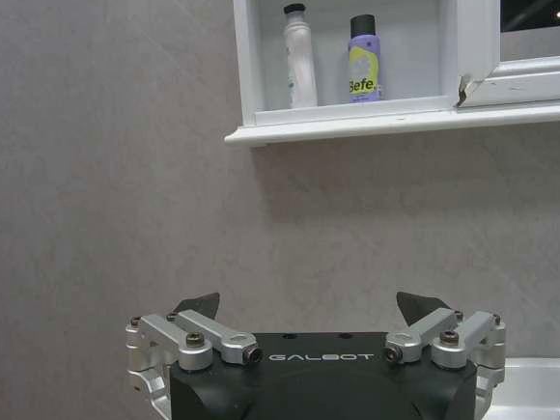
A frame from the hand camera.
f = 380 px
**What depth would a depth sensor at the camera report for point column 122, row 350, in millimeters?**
718

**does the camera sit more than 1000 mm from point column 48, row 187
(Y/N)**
N

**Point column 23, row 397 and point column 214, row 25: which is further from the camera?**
point column 23, row 397

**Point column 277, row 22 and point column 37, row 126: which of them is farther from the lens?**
point column 37, row 126

